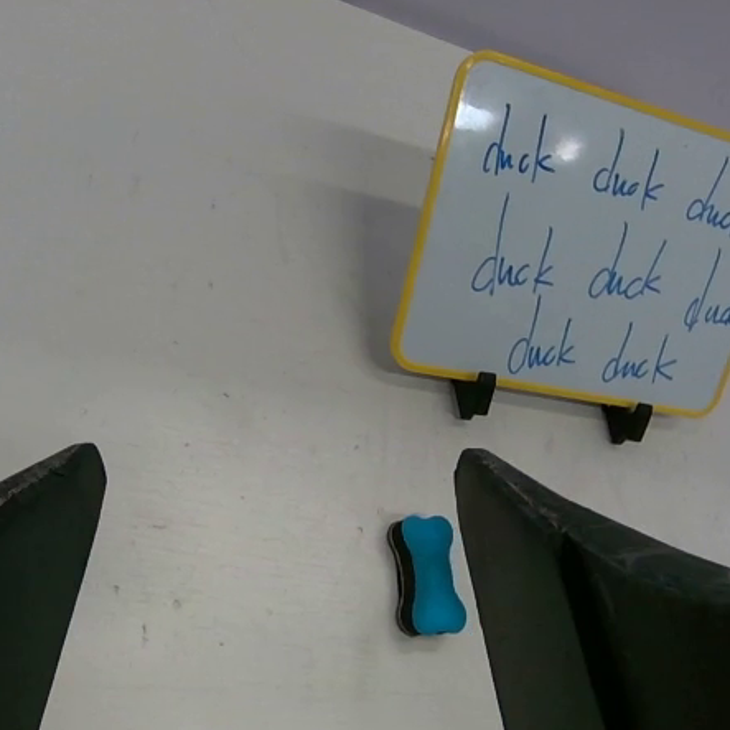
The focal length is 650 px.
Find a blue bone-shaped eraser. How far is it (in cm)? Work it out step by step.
Location: (430, 608)
Edges: (420, 518), (433, 633)
Size in the image = sqrt((433 - 420)^2 + (633 - 518)^2) = 116 px
Real size: about 6.8 cm
Depth = focal length * real size / size in the image = 650 * 6.8 / 116 = 38.1 cm
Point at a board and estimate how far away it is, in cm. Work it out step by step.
Location: (598, 233)
Edges: (560, 394), (633, 101)
Size in the image = sqrt((633 - 560)^2 + (394 - 101)^2) = 302 px
Real size: about 20.8 cm
Depth = focal length * real size / size in the image = 650 * 20.8 / 302 = 44.8 cm
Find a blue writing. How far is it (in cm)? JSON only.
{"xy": [701, 210], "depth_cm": 47.5}
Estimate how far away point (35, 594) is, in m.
0.116
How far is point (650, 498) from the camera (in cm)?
51.2
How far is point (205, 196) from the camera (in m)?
0.477
